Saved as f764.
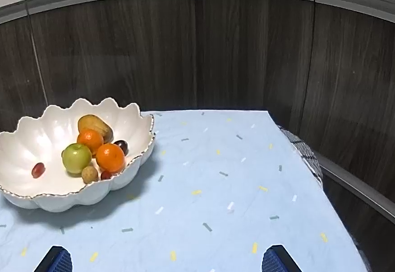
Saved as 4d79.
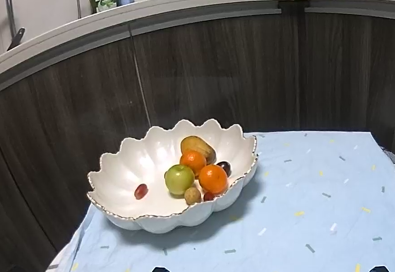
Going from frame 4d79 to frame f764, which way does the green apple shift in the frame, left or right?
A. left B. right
A
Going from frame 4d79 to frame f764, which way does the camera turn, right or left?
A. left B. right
B
